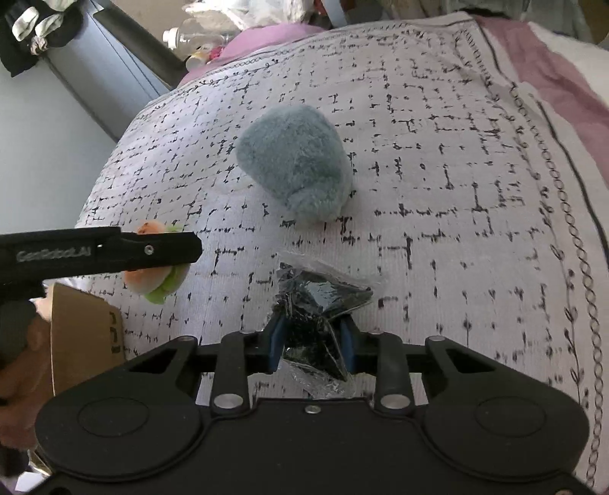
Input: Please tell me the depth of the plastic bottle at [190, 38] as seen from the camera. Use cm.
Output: 58.0 cm
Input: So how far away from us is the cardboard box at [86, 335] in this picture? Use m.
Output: 0.205 m
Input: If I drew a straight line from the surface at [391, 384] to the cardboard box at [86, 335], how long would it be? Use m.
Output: 0.287 m
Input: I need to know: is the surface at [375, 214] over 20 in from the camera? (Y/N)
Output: N
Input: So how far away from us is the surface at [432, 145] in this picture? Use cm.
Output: 22.3 cm
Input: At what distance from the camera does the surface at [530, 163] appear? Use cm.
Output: 18.9 cm
